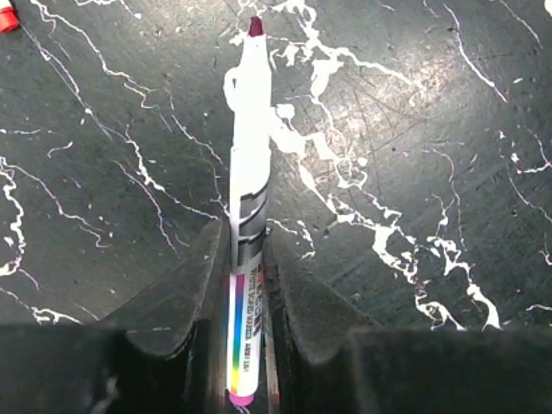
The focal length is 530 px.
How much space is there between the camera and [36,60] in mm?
220

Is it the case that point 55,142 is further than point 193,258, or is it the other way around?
point 55,142

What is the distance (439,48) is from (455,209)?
3.01 inches

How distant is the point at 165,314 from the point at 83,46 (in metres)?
0.173

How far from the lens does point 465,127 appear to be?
244mm

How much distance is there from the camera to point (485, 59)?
23.5 cm

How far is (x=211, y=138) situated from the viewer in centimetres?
23.6

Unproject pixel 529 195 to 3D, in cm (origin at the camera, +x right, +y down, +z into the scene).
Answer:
(12.2, -0.6, 25.7)

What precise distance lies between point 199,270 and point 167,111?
0.461 feet

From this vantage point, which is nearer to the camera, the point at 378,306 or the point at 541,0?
the point at 541,0

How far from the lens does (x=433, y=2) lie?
0.226 m

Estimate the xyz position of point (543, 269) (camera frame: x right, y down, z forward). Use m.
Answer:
(0.134, 0.031, 0.270)

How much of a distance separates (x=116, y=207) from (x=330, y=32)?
12.6cm

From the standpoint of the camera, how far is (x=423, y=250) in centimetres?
26.2

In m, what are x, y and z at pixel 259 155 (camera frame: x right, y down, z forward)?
(-0.004, -0.013, 0.135)

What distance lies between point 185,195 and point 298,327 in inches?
6.79

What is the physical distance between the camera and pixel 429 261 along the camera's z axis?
0.264 metres

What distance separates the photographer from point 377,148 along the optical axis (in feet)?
0.801

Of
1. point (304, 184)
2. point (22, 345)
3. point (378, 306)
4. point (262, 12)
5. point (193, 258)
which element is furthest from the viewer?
point (378, 306)

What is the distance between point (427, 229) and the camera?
0.258 metres

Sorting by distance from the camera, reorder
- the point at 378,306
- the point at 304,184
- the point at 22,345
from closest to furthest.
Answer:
the point at 22,345 < the point at 304,184 < the point at 378,306

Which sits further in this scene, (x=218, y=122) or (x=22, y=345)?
(x=218, y=122)

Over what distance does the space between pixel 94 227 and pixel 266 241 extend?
14.1cm
